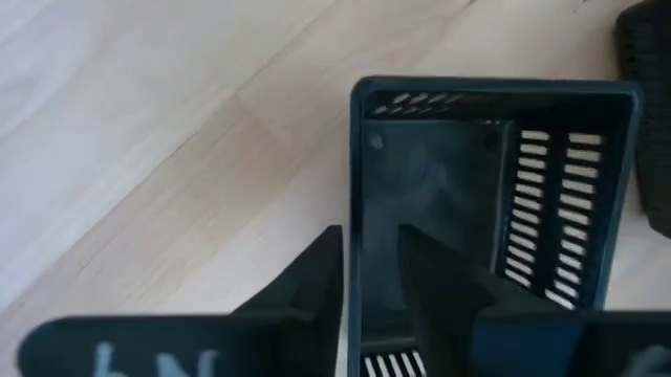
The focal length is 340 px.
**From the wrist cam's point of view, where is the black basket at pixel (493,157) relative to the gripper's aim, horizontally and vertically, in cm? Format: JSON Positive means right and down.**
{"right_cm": 7.2, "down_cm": -0.9}

